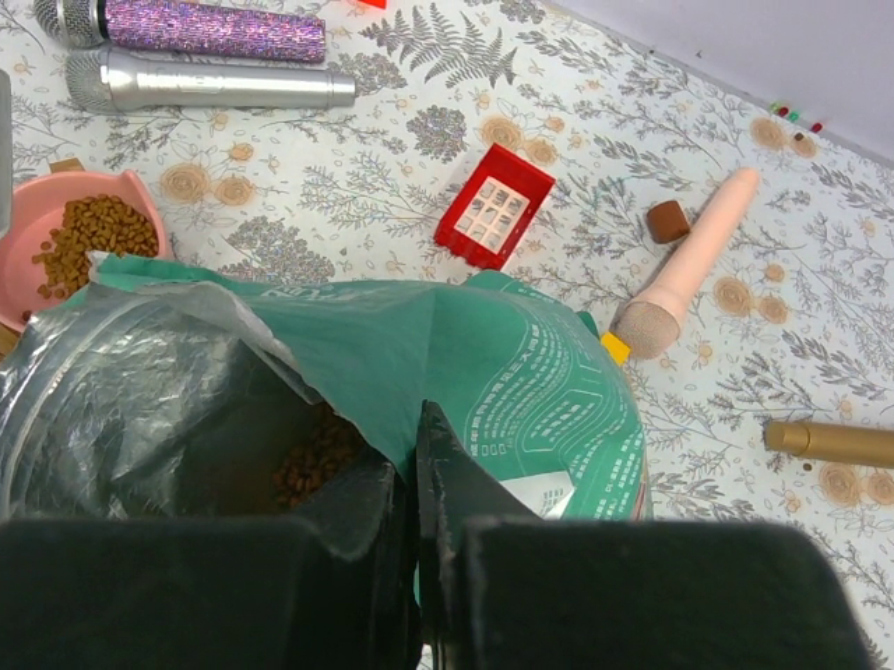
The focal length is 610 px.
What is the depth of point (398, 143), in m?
0.550
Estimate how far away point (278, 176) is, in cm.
52.0
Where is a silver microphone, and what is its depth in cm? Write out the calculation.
Pixel: (118, 83)
Opposite edges: (66, 80), (334, 73)
Span in the image = sqrt((334 - 66)**2 + (80 - 73)**2) = 268 px
Real span ~ 21.5 cm
Depth = focal length * real span / span in the image = 610 * 21.5 / 268 = 48.9 cm
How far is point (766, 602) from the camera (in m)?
0.031
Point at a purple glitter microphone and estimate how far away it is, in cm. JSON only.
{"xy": [274, 34], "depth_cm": 52.6}
